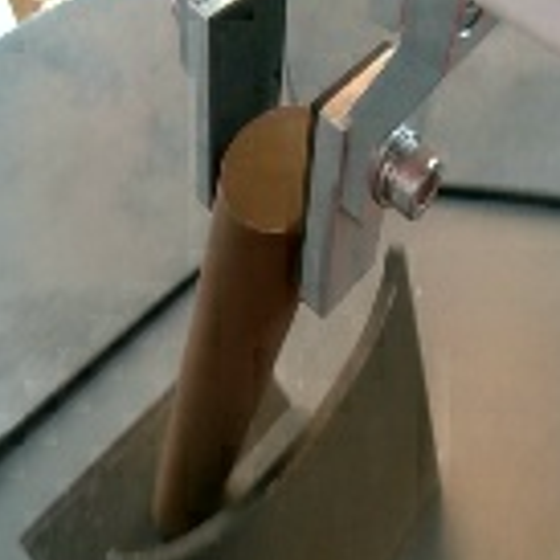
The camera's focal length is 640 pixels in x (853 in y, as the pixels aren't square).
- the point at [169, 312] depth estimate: 42.1 centimetres
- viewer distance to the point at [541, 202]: 37.0 centimetres
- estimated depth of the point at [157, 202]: 44.8 centimetres
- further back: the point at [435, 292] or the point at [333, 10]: the point at [333, 10]
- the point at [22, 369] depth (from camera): 36.9 centimetres
